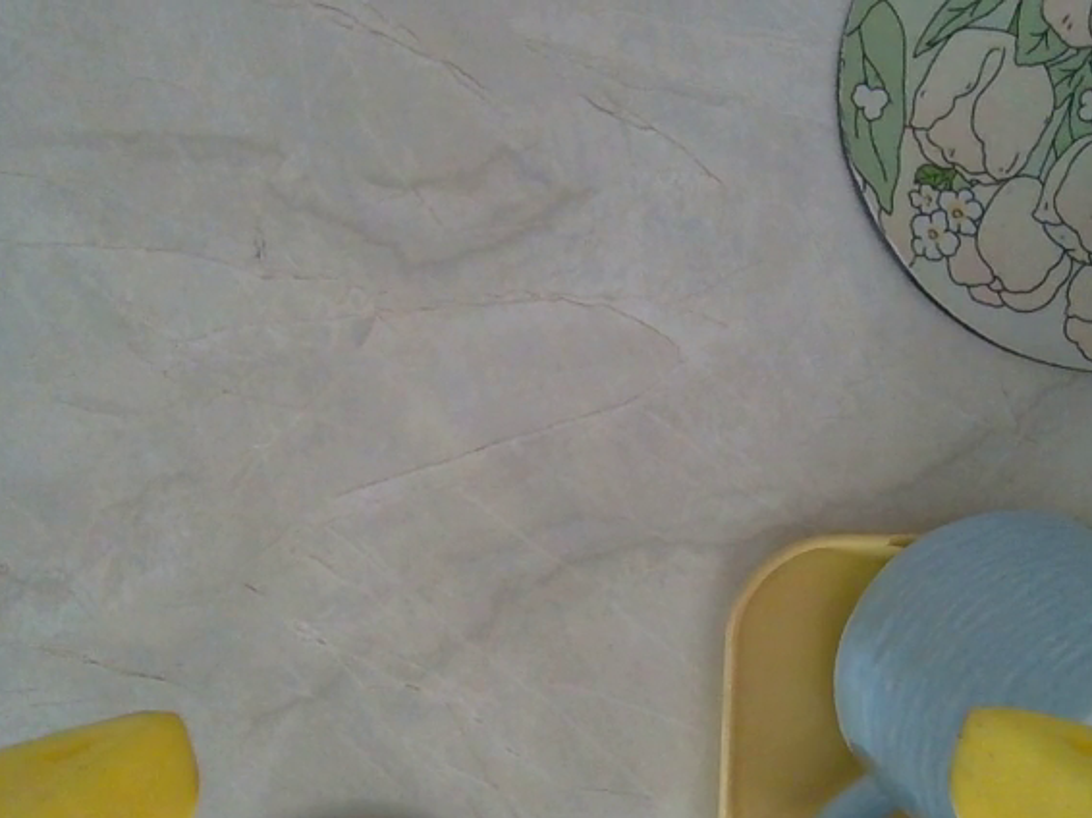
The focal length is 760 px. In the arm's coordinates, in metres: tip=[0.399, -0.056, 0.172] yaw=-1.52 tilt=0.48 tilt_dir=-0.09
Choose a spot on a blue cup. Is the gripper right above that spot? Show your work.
Blue cup: at (1015, 608)
Going straight down, the gripper lands at: (534, 587)
Offset right in the picture: about 0.115 m
Offset up in the picture: about 0.001 m
Picture right, in the arm's axes = (cos(yaw), sin(yaw)) = (cos(-1.52), sin(-1.52)) = (0.051, -0.999)
Picture up, in the arm's axes = (-sin(yaw), cos(yaw)) = (0.999, 0.051)
Move = offset right * picture right + offset up * picture up = 0.115 * (0.051, -0.999) + 0.001 * (0.999, 0.051) = (0.007, -0.115) m
Target = tip + move = (0.399, -0.056) + (0.007, -0.115) = (0.406, -0.171) m
Length of the move = sqrt(0.007^2 + (-0.115)^2) = 0.115 m
Lined up (within 0.02 m)? 0.115 >= 0.02, so no
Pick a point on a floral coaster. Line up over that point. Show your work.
Floral coaster: at (1021, 130)
Going straight down, the gripper lands at: (534, 587)
Offset right in the picture: about 0.162 m
Offset up in the picture: about 0.149 m
Picture right, in the arm's axes = (cos(yaw), sin(yaw)) = (cos(-1.52), sin(-1.52)) = (0.051, -0.999)
Picture up, in the arm's axes = (-sin(yaw), cos(yaw)) = (0.999, 0.051)
Move = offset right * picture right + offset up * picture up = 0.162 * (0.051, -0.999) + 0.149 * (0.999, 0.051) = (0.157, -0.154) m
Target = tip + move = (0.399, -0.056) + (0.157, -0.154) = (0.556, -0.210) m
Length of the move = sqrt(0.157^2 + (-0.154)^2) = 0.220 m
Lined up before the move (within 0.02 m)? 0.220 >= 0.02, so no
